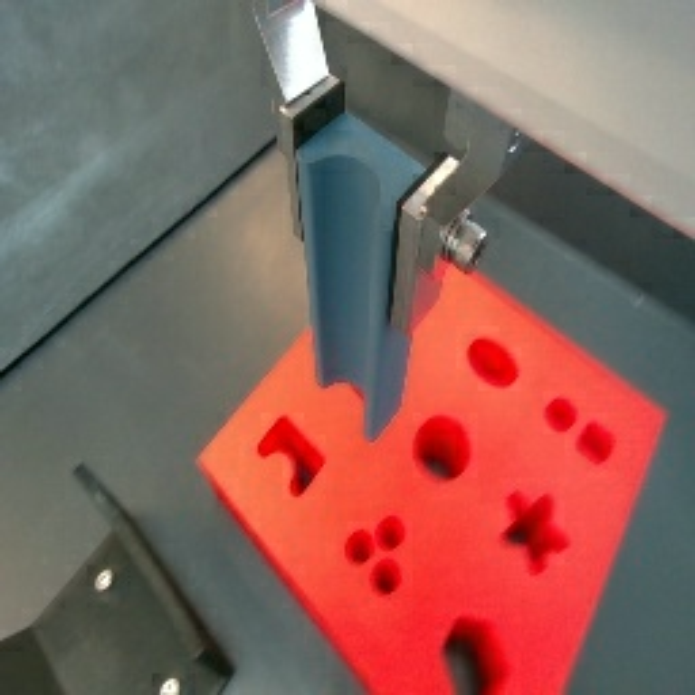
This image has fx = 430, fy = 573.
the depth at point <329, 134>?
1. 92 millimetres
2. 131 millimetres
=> 2.
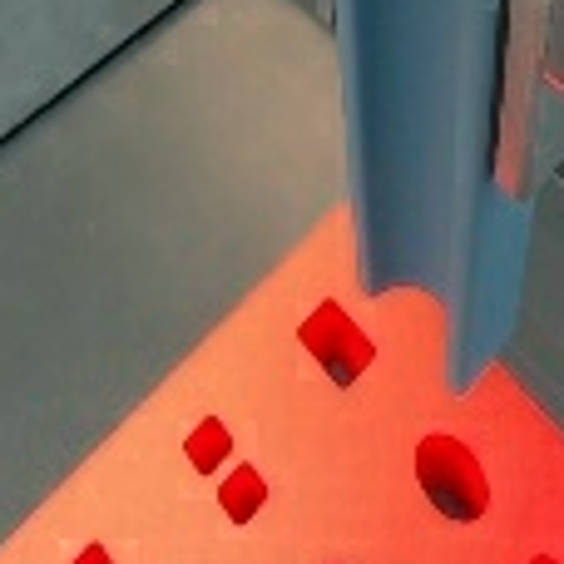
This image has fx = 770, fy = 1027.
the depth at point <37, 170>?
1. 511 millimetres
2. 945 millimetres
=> 1.
